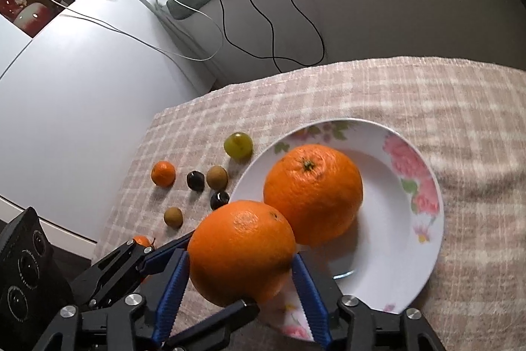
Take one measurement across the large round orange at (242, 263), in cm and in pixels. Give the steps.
True size ≈ 5.2 cm
Endpoints: (237, 201), (246, 297)
Size in the image = √((246 − 237)² + (297 − 201)²) = 96 px
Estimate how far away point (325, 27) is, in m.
0.424
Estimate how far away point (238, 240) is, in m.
0.111
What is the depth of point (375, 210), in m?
0.159
